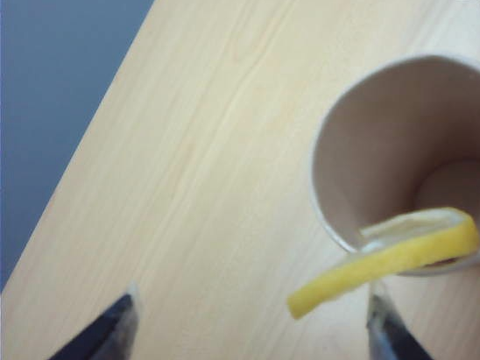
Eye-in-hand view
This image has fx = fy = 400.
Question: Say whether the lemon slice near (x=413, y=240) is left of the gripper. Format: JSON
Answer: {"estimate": false}

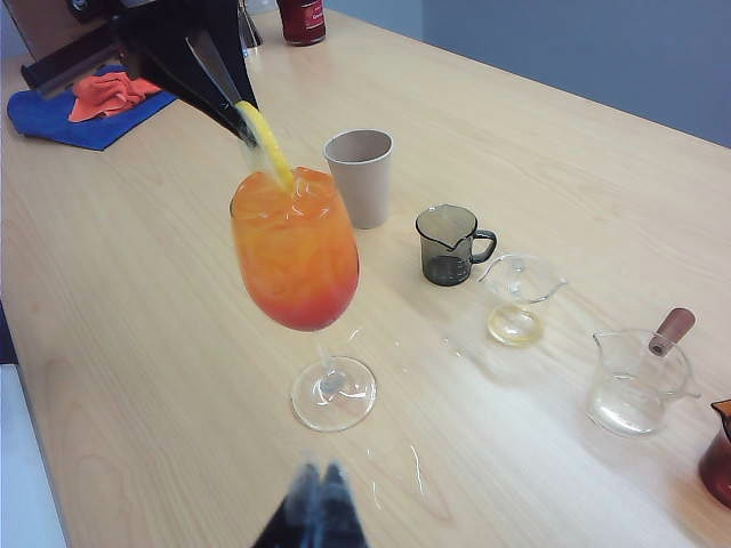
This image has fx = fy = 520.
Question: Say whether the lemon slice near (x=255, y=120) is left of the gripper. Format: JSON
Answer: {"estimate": true}

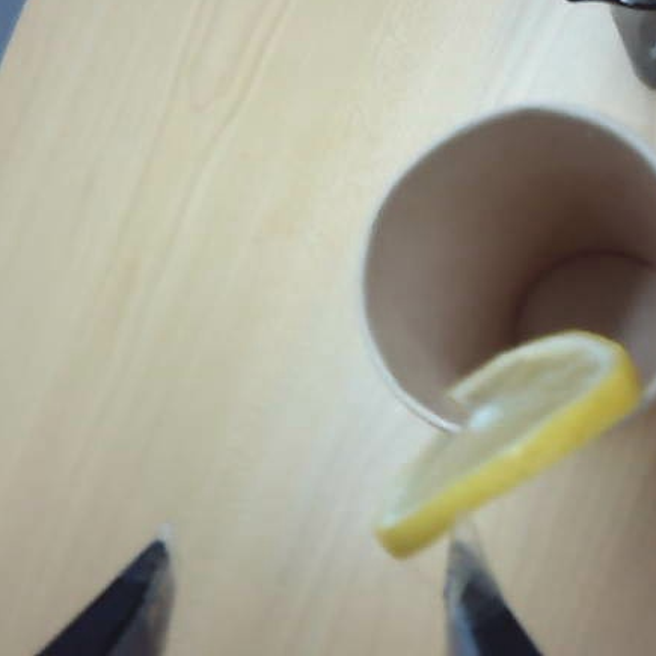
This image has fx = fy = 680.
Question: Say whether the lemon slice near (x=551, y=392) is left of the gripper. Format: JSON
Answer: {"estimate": false}

